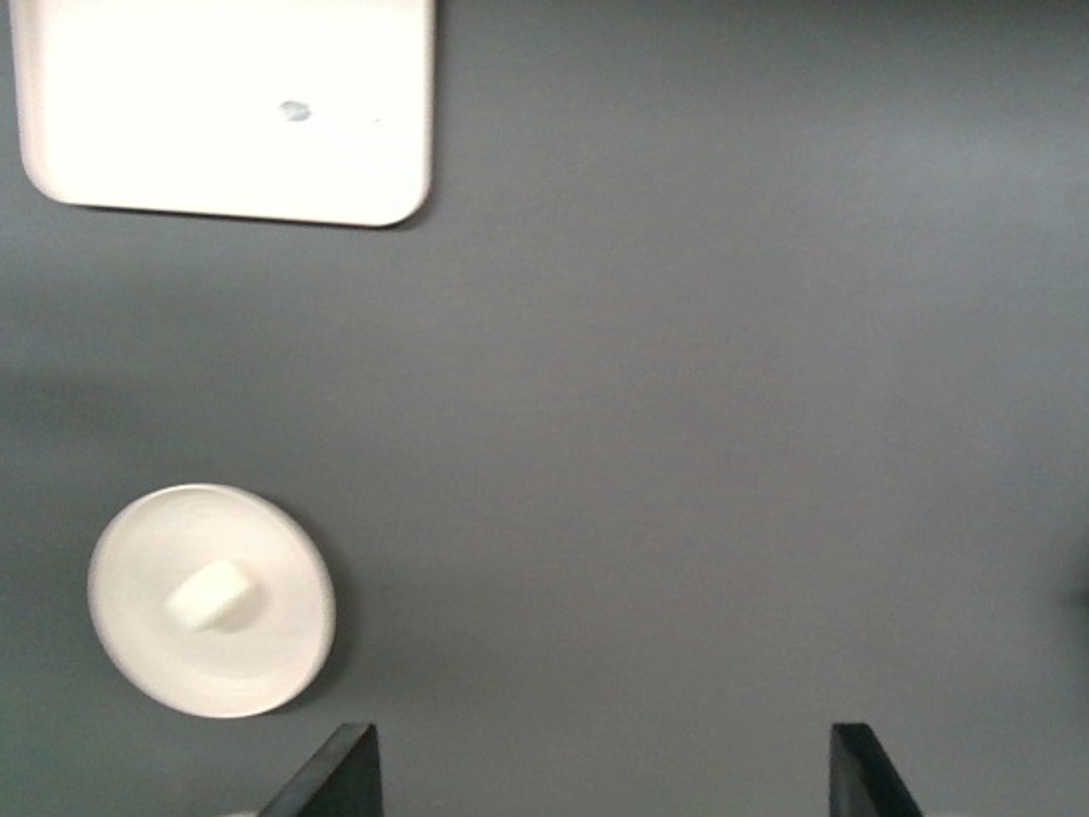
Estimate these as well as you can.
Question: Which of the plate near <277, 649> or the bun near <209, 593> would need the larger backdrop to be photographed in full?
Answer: The plate

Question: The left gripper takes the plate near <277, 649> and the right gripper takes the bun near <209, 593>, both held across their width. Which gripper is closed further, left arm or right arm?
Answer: Right arm

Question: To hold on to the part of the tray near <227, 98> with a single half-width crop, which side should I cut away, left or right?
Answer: Right

